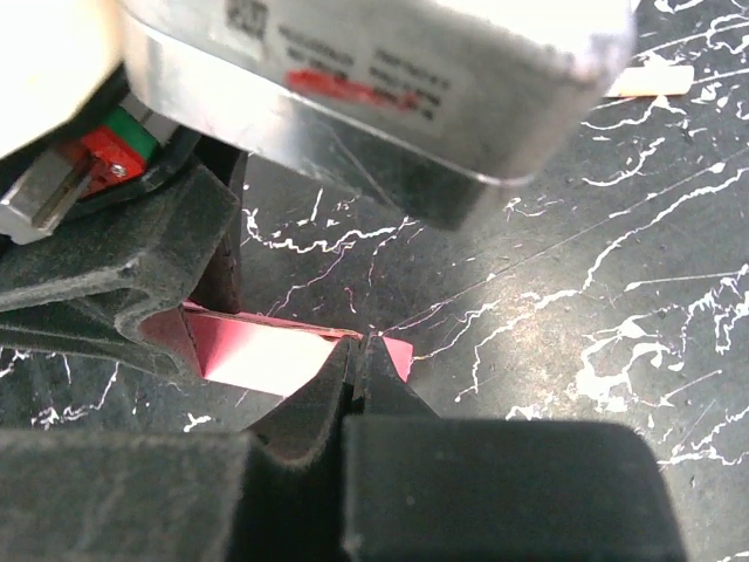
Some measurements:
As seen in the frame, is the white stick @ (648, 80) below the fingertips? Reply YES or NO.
NO

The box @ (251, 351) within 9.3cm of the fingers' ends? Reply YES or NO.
YES

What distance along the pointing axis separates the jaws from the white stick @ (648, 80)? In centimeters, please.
13.4

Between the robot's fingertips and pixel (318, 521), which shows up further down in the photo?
pixel (318, 521)

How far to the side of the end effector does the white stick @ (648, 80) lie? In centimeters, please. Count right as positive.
12.9

